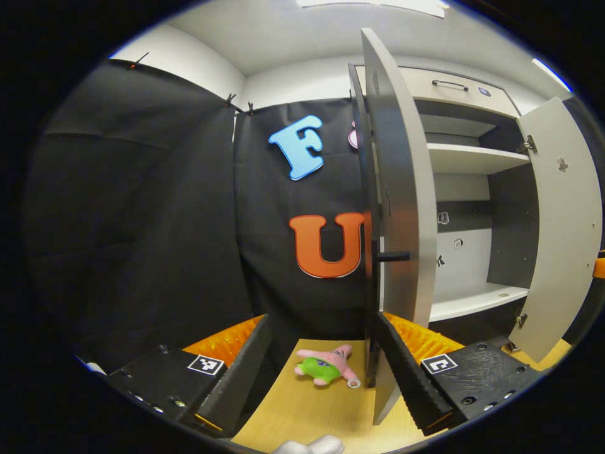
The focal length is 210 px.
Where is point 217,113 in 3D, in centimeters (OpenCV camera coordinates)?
(-38.0, -54.4, 68.3)

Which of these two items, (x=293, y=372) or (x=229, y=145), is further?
(x=229, y=145)

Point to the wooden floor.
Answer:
(304,409)

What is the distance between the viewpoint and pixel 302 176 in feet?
2.551

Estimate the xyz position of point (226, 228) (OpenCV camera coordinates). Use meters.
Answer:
(-0.298, 0.006, 0.751)

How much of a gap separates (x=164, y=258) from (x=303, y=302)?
560 mm

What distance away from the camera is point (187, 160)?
1.943 feet

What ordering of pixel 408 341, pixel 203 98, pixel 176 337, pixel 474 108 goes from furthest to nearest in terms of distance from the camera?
pixel 203 98
pixel 176 337
pixel 474 108
pixel 408 341

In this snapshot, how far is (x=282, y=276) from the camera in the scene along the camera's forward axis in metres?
0.788

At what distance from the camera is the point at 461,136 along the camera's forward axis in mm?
472

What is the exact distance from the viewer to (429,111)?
34.8 cm

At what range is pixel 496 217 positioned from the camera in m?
0.445

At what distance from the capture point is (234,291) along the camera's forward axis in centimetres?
74.4

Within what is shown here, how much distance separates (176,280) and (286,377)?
1.666 feet

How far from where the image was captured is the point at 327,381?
453 millimetres

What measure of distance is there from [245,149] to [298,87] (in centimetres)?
49.5

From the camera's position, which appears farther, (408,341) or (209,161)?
(209,161)

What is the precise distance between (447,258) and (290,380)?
70.4 cm
